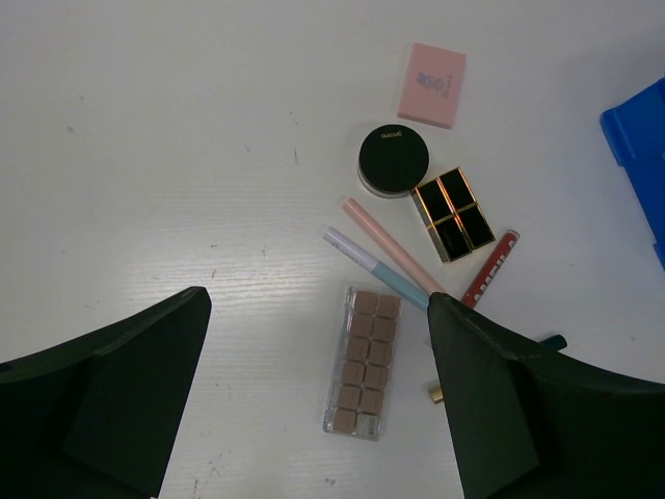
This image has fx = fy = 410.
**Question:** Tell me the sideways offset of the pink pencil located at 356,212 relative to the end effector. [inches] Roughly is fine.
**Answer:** 1 in right

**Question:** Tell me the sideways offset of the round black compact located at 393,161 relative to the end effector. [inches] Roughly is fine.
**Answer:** 2 in right

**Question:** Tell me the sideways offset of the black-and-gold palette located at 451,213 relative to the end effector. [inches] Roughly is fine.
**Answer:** 4 in right

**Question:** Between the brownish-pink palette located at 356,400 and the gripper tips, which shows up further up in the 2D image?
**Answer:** The gripper tips

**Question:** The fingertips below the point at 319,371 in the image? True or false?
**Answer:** False

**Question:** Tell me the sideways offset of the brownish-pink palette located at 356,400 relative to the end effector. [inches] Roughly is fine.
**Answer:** 1 in right

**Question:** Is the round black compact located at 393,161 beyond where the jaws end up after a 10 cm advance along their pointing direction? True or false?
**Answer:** True

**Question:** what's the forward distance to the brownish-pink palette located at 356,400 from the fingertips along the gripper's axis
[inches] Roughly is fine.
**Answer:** Approximately 2 in

